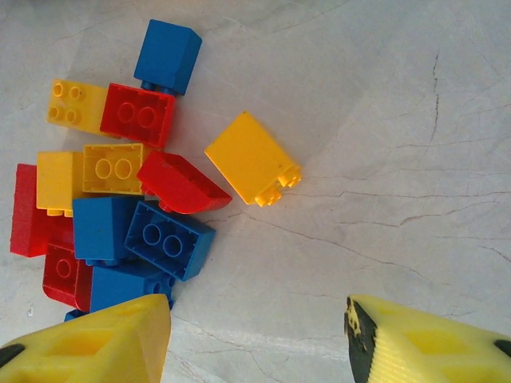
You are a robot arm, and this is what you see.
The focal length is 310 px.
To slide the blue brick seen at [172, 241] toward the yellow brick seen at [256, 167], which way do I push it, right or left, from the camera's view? right
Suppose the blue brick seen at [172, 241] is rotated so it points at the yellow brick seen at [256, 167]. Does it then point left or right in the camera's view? right
